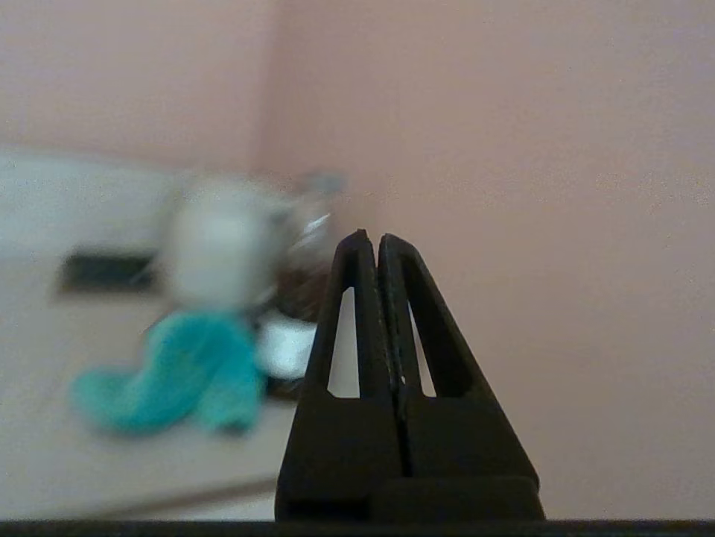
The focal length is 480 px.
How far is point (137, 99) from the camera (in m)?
0.715
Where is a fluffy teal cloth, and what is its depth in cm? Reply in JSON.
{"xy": [199, 377], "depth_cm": 44.7}
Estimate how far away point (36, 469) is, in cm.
35.4
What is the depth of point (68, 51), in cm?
65.5
